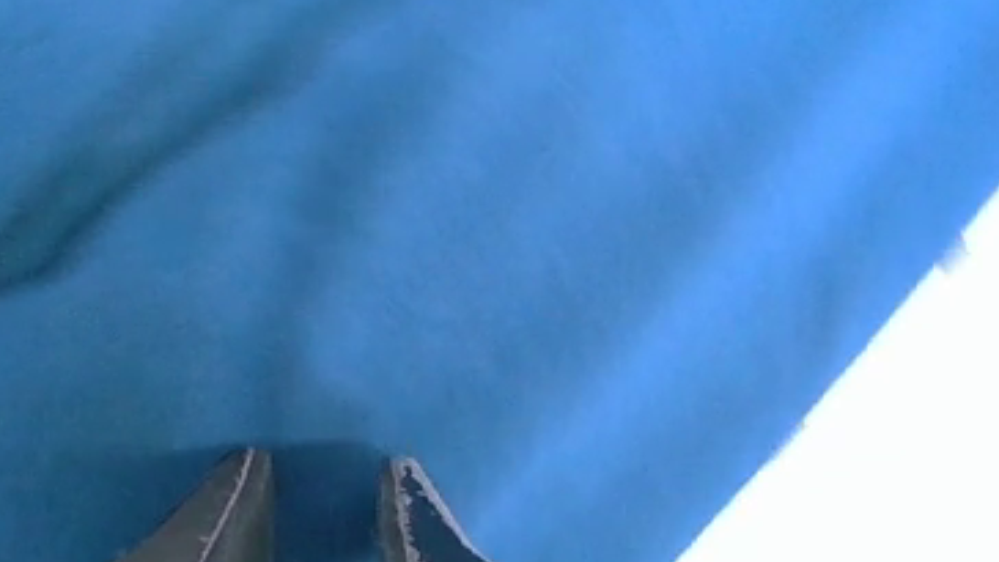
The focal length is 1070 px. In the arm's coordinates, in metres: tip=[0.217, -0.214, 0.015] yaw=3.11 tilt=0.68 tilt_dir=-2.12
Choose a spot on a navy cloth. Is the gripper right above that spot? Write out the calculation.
Navy cloth: pixel (61, 69)
Spot straight below the gripper: (309, 468)
Offset right in the image: about -0.031 m
Offset up in the image: about 0.055 m
Image right, in the arm's axes = (cos(yaw), sin(yaw)) = (cos(3.11), sin(3.11)) = (-1.000, 0.032)
Image up, in the arm's axes = (-sin(yaw), cos(yaw)) = (-0.032, -1.000)
Move = offset right * image right + offset up * image up = -0.031 * (-1.000, 0.032) + 0.055 * (-0.032, -1.000) = (0.029, -0.056) m
Goal = tip + move = (0.217, -0.214) + (0.029, -0.056) = (0.246, -0.270) m
Length of the move = sqrt(0.029^2 + (-0.056)^2) = 0.063 m
Lined up (within 0.02 m)? 0.063 >= 0.02, so no
